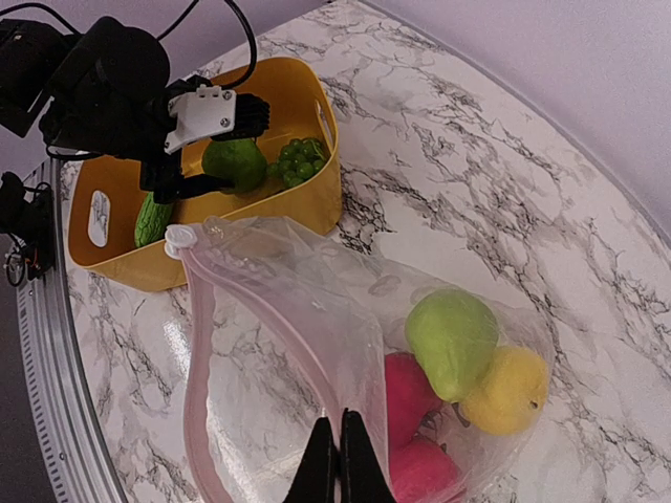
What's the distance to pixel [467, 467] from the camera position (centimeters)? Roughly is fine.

about 26 cm

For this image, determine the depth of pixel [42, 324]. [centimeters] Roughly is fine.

about 43 cm

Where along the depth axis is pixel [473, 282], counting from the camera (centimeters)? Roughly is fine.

about 34 cm

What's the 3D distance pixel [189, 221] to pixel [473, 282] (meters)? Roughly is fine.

about 0.35 m

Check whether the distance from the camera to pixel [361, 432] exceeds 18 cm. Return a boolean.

false

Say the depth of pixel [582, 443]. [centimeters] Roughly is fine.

about 25 cm

